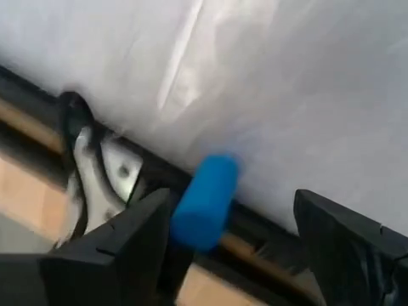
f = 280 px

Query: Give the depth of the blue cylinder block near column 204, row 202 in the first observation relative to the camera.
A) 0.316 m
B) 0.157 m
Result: B)
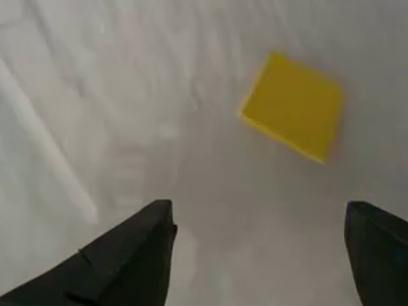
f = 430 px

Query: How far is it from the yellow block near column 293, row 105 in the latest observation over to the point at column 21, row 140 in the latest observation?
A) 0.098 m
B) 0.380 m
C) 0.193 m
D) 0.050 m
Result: A)
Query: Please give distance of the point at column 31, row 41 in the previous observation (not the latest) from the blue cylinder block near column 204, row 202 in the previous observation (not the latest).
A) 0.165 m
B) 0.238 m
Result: A)
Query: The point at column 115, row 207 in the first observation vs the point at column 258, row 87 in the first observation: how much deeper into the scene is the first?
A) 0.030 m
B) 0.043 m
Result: B)
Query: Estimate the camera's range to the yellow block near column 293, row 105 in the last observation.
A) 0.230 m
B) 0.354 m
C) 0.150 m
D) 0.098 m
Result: C)
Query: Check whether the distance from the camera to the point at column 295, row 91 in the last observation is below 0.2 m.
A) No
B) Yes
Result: B)
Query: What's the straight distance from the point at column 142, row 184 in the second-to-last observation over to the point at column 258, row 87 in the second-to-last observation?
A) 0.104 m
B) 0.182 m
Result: A)
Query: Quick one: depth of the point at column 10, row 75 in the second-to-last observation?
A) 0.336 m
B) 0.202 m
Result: B)
